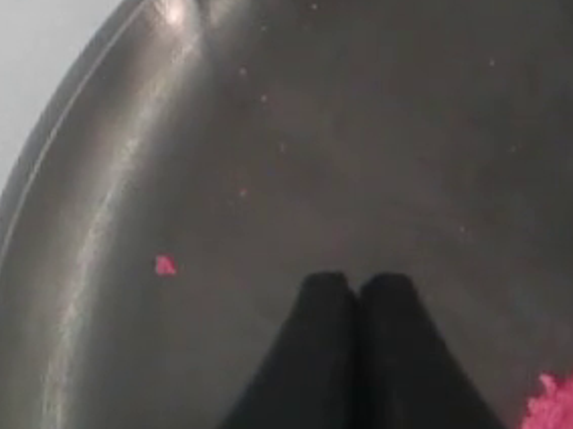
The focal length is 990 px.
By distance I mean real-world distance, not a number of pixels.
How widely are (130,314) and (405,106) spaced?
0.215 feet

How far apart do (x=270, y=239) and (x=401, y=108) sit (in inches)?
1.49

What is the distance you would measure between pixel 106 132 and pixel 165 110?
0.038ft

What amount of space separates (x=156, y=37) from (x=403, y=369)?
10.9 cm

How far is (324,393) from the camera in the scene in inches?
3.56

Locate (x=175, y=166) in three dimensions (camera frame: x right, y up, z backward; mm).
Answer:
(-20, 9, -183)

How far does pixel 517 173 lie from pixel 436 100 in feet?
0.07

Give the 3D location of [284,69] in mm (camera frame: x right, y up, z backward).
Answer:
(0, 28, -193)

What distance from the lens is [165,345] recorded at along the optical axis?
0.570 ft

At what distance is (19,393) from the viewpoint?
0.17m

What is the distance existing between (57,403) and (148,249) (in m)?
0.03

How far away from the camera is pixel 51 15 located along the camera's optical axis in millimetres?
198

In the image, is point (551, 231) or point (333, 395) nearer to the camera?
point (333, 395)

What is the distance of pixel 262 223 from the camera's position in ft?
0.60

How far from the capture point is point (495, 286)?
183mm

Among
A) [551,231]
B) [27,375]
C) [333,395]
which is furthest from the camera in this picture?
[551,231]

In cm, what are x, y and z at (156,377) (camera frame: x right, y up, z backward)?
(-2.1, -2.6, -17.2)

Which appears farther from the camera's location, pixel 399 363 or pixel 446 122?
pixel 446 122

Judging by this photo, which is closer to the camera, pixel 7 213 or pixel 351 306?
pixel 351 306

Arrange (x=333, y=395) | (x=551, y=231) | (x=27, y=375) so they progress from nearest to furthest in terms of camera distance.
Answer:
(x=333, y=395) < (x=27, y=375) < (x=551, y=231)

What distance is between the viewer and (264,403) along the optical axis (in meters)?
0.09

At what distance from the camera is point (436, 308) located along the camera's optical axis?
0.594ft

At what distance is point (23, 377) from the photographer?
166 millimetres
